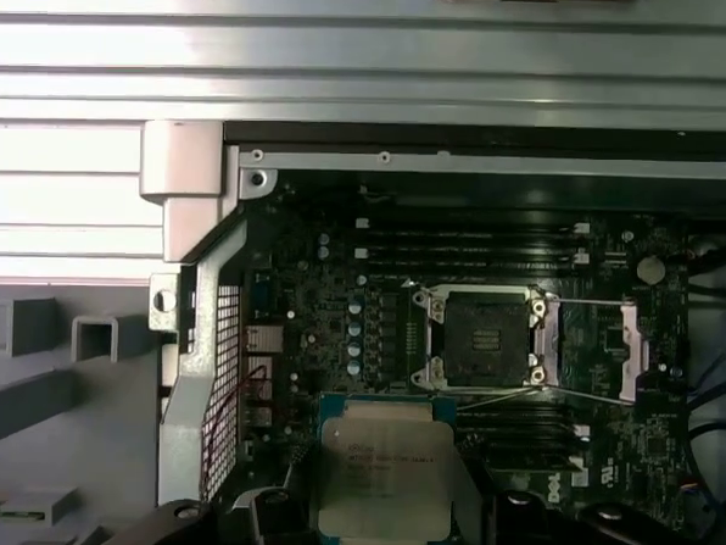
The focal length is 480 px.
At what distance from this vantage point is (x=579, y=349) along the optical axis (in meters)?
0.339

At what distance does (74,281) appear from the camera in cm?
35.6

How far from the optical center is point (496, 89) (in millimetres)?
366

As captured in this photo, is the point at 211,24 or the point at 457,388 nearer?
the point at 457,388

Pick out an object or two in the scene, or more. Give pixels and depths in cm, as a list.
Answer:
- socket [481,335]: 33.6 cm

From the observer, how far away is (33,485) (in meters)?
0.346

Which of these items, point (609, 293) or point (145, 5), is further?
point (145, 5)

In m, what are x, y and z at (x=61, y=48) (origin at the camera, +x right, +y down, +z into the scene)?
(-0.229, -0.170, 0.361)

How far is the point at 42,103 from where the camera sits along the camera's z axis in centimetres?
35.9

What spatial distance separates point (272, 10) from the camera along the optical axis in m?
0.365

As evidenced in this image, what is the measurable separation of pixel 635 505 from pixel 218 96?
42.2 cm

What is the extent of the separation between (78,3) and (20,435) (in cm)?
32.8

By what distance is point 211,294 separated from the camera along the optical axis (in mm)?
203

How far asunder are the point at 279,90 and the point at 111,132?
130 millimetres

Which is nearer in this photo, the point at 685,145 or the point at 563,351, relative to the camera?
the point at 685,145

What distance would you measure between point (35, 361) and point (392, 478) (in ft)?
1.033

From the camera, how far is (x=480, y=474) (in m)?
0.132

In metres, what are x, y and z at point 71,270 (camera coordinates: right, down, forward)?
(-0.218, -0.002, 0.356)
